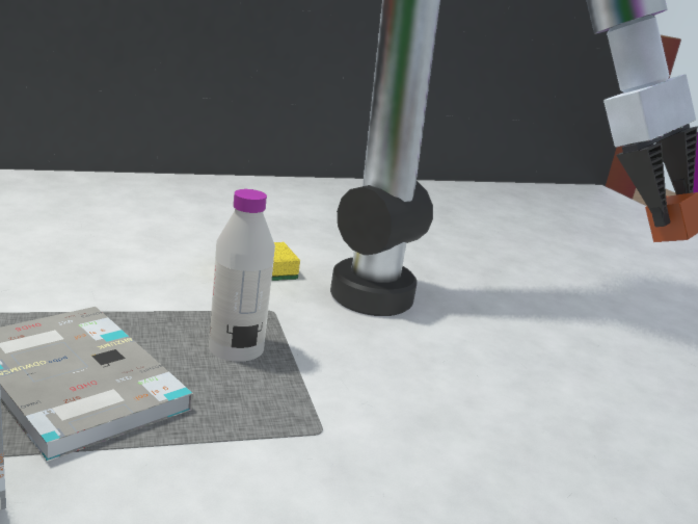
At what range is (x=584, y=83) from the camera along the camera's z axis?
1.467m

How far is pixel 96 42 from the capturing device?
3.590ft

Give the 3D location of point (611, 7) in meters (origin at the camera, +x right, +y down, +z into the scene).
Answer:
(0.215, -0.209, 0.581)

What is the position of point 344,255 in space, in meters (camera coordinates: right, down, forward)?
(-0.006, -0.009, 0.993)

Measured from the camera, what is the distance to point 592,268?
108.6 centimetres

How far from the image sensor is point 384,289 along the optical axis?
0.821 metres

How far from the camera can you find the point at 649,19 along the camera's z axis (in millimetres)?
585

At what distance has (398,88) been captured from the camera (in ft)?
2.480

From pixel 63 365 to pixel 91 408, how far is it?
7.0cm

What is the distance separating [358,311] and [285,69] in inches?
22.14

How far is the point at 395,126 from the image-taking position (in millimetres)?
770

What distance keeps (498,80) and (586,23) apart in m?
0.219

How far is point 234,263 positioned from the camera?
65.8 cm

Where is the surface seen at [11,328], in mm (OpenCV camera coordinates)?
(-310, 61, 664)

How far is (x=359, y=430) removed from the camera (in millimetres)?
623

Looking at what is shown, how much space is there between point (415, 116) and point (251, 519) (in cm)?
45.2

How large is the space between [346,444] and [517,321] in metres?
0.352
